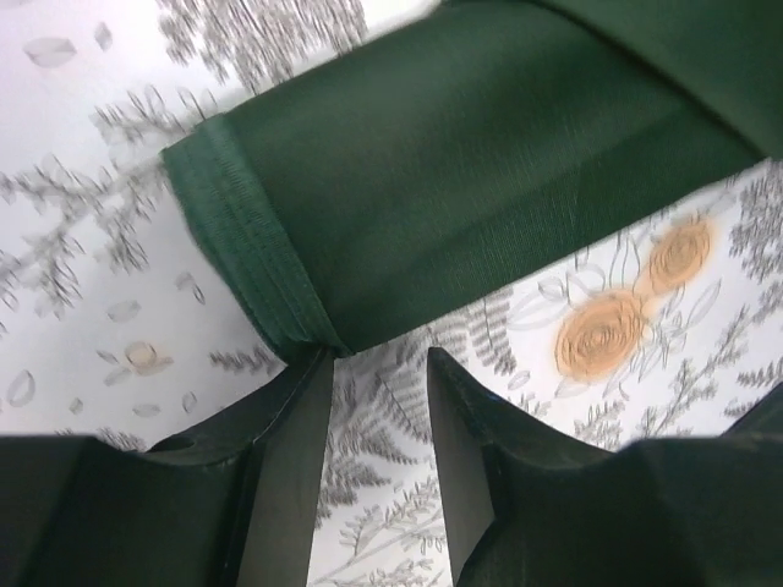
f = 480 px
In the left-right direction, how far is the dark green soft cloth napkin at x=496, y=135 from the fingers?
right 3.2cm
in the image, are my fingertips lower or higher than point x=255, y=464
higher
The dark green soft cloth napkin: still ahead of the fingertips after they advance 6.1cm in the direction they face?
no
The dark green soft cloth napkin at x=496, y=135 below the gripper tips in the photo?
no
